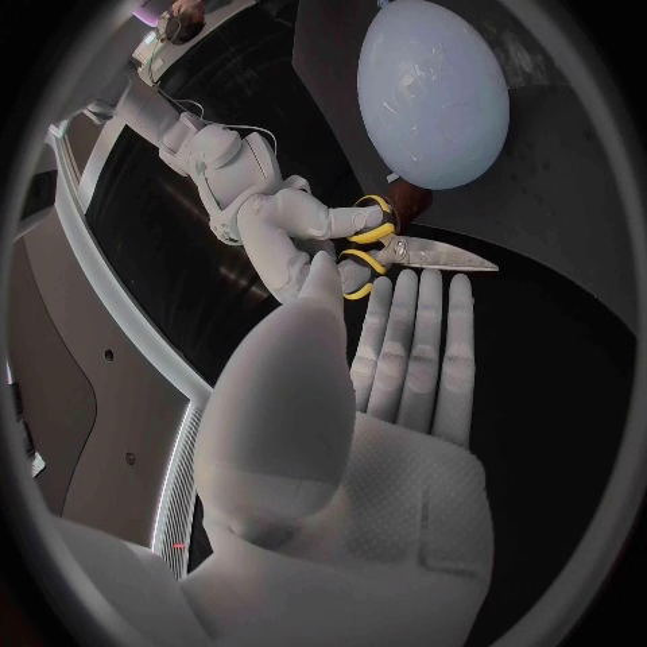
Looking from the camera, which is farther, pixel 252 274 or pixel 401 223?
pixel 252 274

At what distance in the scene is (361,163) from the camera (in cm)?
48.7

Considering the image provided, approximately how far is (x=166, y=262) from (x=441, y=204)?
1.540m

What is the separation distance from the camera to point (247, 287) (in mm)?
1201

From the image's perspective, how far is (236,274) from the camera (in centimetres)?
114.0

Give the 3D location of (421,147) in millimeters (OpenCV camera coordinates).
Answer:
(86, -129, 122)

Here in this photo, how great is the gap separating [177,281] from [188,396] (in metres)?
0.791

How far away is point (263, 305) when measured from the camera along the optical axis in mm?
1285

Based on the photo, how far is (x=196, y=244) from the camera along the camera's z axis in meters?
0.981

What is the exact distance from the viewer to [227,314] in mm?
1257

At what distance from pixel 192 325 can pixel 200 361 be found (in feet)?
1.039

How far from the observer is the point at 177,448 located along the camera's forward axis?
0.964 meters

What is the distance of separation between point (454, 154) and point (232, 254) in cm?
123.0

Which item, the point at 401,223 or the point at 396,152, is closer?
the point at 396,152

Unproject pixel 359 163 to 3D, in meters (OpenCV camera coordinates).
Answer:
(0.108, -0.418, 0.498)

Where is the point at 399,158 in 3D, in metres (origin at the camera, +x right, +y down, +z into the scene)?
(0.074, -0.135, 0.146)

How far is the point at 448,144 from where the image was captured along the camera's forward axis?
0.107m

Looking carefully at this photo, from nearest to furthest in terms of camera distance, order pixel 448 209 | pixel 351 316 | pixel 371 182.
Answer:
pixel 448 209 → pixel 371 182 → pixel 351 316

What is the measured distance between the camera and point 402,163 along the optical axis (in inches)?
5.90

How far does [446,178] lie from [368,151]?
0.396m

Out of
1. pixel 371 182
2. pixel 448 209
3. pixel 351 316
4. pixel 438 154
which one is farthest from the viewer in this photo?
pixel 351 316

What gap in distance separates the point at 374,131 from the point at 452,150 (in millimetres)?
79

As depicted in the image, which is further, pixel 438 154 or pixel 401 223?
pixel 401 223
